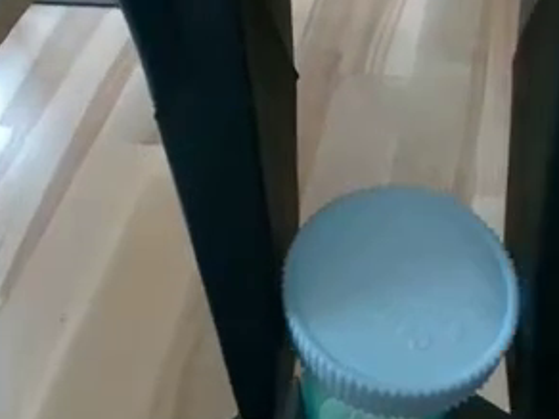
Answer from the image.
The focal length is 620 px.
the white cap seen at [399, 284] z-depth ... 6.9 centimeters
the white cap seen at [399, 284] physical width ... 2.6 centimeters
